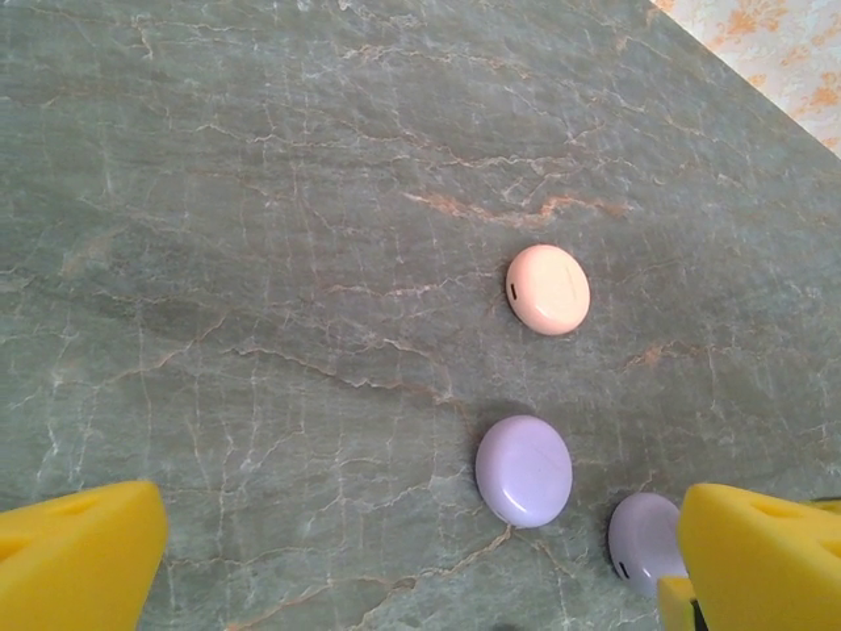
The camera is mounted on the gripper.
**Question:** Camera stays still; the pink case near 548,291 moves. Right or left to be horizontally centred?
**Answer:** left

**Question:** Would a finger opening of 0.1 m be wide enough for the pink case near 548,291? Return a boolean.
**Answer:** true

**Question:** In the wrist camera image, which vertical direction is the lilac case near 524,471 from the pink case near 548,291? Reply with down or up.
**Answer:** down

